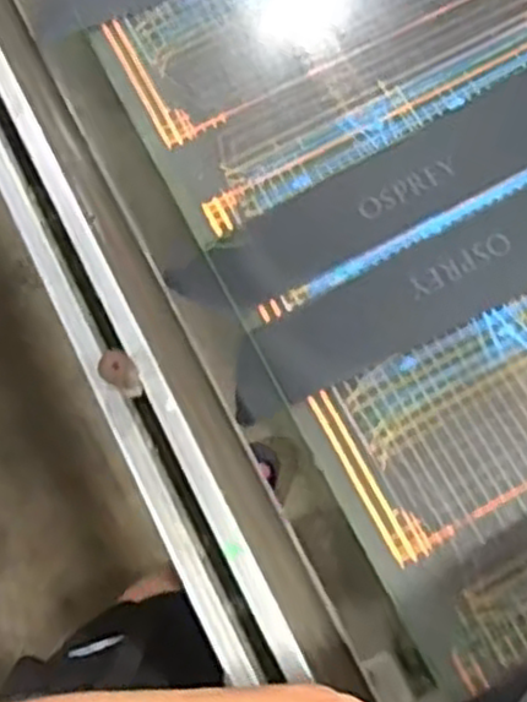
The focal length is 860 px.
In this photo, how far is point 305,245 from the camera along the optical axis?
70.7 centimetres

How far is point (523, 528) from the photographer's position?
2.079 ft

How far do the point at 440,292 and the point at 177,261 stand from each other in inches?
8.53

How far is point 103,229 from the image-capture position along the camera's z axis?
714mm

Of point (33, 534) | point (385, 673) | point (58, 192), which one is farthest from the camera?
point (33, 534)

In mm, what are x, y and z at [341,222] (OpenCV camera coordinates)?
(65, -107, 707)

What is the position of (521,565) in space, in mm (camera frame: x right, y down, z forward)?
(189, 156, 630)

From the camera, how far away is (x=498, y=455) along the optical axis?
0.65 meters

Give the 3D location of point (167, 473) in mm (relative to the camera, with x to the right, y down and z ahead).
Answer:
(-70, 90, 653)

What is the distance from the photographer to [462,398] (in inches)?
26.15

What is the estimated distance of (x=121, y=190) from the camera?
28.85 inches

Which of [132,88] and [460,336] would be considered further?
[132,88]

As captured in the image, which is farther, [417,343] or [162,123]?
[162,123]

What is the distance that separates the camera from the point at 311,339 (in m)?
0.69

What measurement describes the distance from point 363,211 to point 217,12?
0.807ft

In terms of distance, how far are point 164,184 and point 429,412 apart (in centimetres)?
29.1

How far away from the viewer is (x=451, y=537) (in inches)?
24.93

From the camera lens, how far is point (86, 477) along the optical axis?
143.5cm

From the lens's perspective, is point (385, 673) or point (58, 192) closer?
point (385, 673)

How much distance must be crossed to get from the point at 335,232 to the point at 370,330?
0.290ft

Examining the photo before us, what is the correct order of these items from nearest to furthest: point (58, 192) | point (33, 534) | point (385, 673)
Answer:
point (385, 673) → point (58, 192) → point (33, 534)

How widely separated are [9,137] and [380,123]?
1.036 feet

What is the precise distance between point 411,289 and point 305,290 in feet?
0.28
